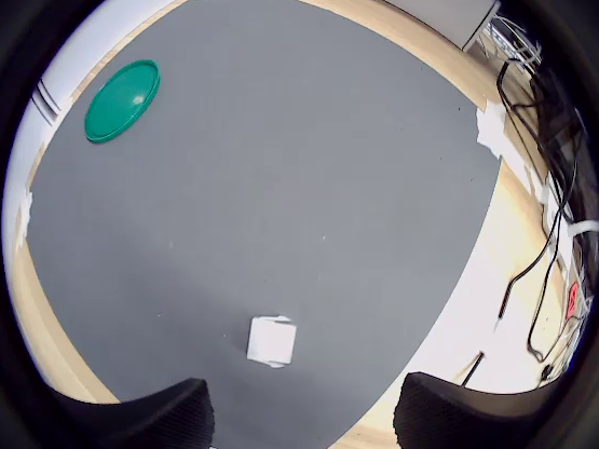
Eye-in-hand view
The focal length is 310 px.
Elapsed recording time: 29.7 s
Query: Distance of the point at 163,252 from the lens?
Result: About 16.8 cm.
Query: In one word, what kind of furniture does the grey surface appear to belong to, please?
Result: Table
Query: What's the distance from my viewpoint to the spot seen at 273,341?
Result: About 15.4 cm.
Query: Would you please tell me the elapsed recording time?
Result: The elapsed recording time is 29.7 seconds.
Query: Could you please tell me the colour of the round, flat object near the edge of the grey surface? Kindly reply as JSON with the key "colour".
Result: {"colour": "green"}
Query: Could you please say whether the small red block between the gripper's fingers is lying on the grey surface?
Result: The small block is white, not red.
